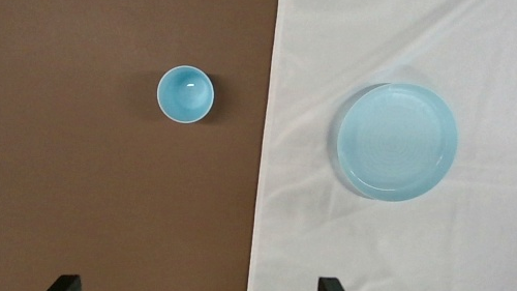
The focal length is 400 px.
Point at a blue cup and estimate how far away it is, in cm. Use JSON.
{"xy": [185, 94], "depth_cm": 61.5}
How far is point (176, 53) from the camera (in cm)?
61.3
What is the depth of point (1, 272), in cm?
67.9
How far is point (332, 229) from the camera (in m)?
0.65
